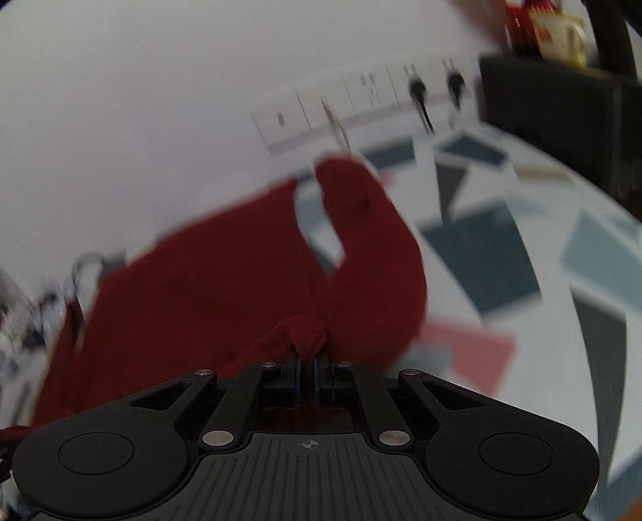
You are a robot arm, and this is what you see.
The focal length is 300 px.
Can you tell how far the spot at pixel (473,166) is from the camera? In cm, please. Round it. ~36 centimetres.
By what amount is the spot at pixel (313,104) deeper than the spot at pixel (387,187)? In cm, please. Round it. ~8 centimetres.
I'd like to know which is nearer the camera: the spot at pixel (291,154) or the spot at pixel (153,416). The spot at pixel (153,416).
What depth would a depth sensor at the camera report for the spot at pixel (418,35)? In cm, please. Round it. ~38 centimetres.
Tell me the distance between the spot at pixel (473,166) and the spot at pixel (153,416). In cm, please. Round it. ~45 centimetres.
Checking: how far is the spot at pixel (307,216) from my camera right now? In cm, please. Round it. ~40 centimetres.
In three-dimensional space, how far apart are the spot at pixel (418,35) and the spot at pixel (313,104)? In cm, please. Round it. ~24 centimetres.
